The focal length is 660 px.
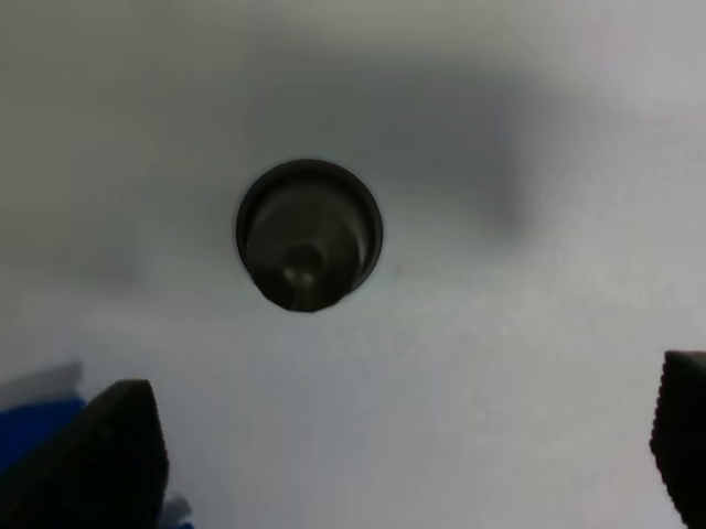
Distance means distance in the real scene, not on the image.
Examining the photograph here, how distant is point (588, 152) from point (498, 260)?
0.033 metres

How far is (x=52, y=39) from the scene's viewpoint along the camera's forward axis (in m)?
0.150

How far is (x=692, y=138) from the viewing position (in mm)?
162

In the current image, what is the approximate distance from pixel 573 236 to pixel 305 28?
0.081 m

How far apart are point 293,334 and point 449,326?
3.9cm

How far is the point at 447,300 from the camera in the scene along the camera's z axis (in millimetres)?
166

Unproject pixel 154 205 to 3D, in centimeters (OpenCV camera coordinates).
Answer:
(-4.6, -1.5, 15.8)

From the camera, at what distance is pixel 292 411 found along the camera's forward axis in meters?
0.169

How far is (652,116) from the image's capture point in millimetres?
161

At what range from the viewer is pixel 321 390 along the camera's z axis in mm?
169

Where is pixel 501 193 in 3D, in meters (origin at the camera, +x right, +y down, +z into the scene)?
(0.037, -0.018, 0.162)

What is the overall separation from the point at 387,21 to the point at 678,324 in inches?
4.12

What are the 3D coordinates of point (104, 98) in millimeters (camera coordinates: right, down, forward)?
(-56, -39, 153)

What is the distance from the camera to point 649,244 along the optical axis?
0.545ft

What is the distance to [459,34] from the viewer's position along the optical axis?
15.5 cm

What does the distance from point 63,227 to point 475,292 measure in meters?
0.101

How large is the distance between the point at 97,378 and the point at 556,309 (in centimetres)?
11.5

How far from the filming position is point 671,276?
168mm
